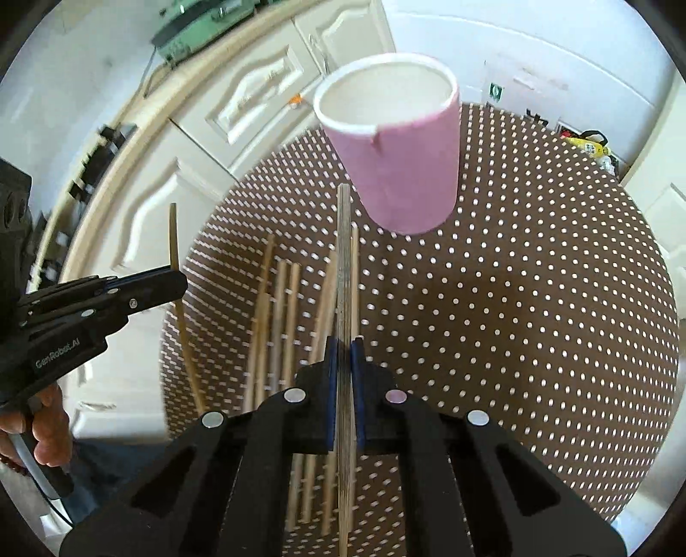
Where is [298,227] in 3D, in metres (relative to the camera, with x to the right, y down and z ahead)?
(-0.042, -0.049, 0.241)

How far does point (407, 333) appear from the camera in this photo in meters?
0.18

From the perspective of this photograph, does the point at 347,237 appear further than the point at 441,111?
Yes

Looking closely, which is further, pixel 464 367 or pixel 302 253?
pixel 302 253

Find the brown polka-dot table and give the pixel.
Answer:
(536,321)

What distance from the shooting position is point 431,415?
6.6cm

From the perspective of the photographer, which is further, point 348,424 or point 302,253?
point 302,253

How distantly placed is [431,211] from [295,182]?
149 millimetres

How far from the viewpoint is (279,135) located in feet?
2.09

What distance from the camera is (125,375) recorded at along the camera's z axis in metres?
0.57

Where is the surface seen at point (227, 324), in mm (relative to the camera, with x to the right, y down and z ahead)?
(-112, 43, 237)

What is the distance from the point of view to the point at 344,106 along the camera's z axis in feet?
0.46

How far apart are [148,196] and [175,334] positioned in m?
0.39

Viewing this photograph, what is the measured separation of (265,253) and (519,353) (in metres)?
0.23

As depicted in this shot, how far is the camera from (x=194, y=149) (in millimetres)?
474

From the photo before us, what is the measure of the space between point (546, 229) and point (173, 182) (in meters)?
0.65

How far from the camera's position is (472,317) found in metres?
0.17

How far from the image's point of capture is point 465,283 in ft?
0.59

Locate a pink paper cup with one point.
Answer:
(398, 141)
